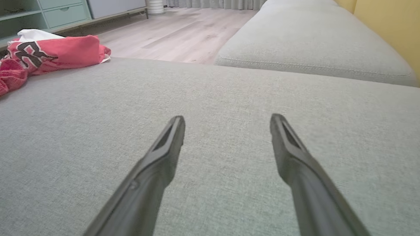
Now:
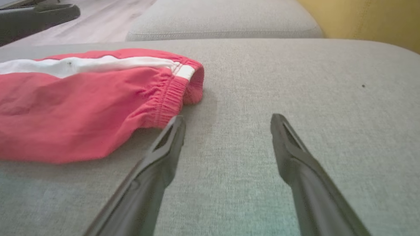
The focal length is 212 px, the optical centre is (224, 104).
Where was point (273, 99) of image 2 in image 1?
[390, 151]
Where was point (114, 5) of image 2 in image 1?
[192, 26]
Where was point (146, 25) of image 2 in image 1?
[236, 51]
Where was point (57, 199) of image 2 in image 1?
[199, 207]
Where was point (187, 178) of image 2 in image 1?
hidden
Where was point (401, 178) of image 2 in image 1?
out of view
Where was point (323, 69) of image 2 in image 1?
out of view
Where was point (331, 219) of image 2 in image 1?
on the gripper
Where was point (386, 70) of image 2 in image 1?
out of view
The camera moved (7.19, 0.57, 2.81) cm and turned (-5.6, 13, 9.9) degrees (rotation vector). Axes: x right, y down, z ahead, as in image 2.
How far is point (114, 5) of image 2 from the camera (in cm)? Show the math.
Match in image 1: (192, 26)
Lens distortion: small
Without the rotation = (192, 26) rotated by (5.6, -13, -9.9) degrees = (121, 7)
Parallax in x = 121 − 114 = 7 px, too small to triangulate
Estimated depth ≈ 221.7 cm
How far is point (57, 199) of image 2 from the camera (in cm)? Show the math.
Match in image 1: (199, 207)
Lens distortion: too large to triangulate
Estimated depth ≈ 14.7 cm
